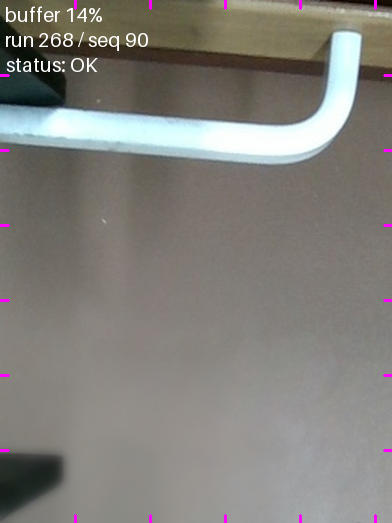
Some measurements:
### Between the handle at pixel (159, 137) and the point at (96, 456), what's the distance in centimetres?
22.7

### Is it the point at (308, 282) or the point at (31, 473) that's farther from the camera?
point at (308, 282)

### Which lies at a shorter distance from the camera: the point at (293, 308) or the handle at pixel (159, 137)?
handle at pixel (159, 137)

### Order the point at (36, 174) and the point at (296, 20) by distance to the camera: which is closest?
point at (296, 20)

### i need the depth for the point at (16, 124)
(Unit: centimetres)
15.0

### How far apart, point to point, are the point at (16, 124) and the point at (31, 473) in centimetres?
8.4

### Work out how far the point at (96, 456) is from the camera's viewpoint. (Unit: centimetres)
31.8

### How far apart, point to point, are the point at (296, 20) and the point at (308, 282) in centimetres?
18.6

